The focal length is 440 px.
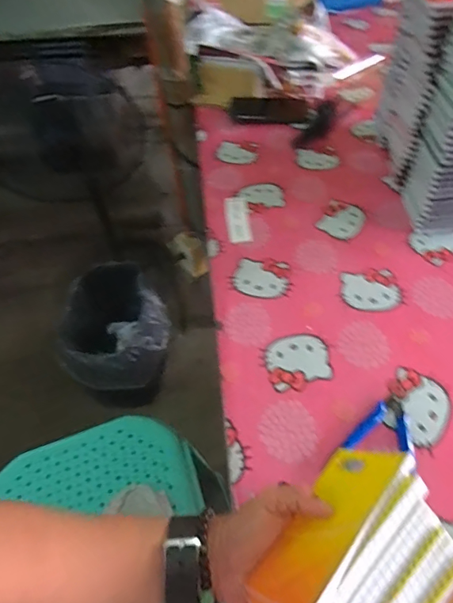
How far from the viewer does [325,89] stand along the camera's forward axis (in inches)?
35.75

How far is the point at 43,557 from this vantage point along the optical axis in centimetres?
32.7

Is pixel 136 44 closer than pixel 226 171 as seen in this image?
No

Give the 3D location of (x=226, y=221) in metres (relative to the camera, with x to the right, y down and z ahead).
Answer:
(0.002, -0.130, 0.709)

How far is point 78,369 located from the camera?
1.228m

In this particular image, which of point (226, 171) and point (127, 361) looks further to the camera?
point (127, 361)

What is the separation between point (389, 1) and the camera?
116.6 centimetres

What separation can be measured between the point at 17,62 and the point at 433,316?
6.197ft

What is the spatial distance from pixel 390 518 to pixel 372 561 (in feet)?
0.092

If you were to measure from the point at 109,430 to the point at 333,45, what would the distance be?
0.943 meters

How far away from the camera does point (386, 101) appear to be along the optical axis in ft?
2.361

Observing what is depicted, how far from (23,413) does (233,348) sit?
124.5cm

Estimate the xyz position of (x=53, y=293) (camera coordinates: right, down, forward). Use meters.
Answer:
(-0.672, -0.039, 1.805)

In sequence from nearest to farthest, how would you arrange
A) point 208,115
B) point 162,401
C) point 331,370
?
point 331,370, point 208,115, point 162,401

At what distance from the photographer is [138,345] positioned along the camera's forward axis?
1227 mm

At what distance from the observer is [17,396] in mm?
1589

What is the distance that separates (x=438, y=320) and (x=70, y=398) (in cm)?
132.7

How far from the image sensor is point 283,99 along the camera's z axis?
35.92 inches

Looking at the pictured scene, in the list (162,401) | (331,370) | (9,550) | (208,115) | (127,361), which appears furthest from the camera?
(162,401)

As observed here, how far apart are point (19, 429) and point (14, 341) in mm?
294

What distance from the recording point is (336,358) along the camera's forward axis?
544mm

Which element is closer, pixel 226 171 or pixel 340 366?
pixel 340 366

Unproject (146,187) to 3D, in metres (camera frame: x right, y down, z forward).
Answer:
(-0.321, -0.472, 1.816)
